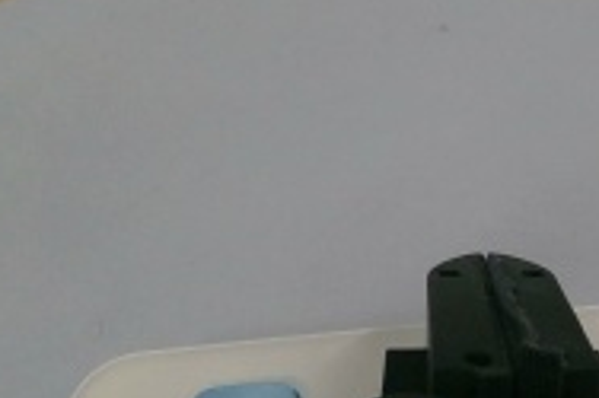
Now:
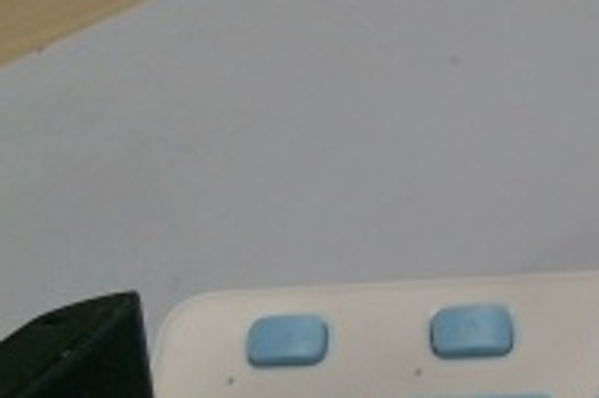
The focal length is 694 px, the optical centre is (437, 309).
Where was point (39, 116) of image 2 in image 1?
out of view
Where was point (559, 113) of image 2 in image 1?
[578, 88]
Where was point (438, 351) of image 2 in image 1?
out of view
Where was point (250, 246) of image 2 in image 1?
[196, 277]
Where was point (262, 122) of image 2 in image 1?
[207, 116]
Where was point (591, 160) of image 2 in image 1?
out of view
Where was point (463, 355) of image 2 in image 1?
out of view
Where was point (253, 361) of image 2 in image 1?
out of view
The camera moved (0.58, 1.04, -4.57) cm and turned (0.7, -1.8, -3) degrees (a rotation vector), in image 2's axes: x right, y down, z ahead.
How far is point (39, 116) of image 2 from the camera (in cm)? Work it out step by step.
Same point in image 1: out of view, so can't triangulate
Depth by eye ≈ 24.7 cm
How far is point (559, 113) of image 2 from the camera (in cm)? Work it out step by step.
Same point in image 1: (578, 88)
Lens distortion: small
Without the rotation = (578, 88) rotated by (-0.7, 1.8, 3) degrees = (612, 104)
Parallax in x = 612 − 559 = 53 px
Pixels from centre = 612 − 437 = 175 px
Depth = (focal length × move right − pixels from centre × move ahead) ÷ parallax = (694 × 0.58 − 175 × (-4.57)) ÷ 53 = (402.52 − (-799.75)) ÷ 53 = 1202.27 ÷ 53 = 22.7 cm
